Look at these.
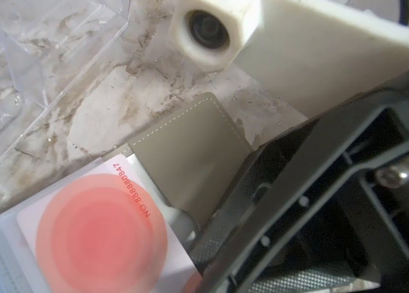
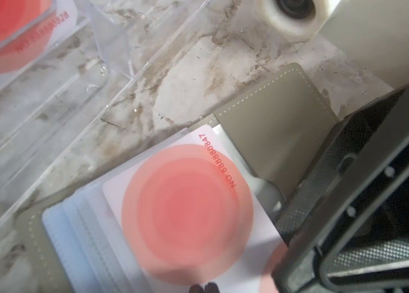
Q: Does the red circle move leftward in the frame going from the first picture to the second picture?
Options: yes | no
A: no
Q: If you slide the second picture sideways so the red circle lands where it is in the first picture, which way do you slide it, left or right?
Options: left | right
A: left
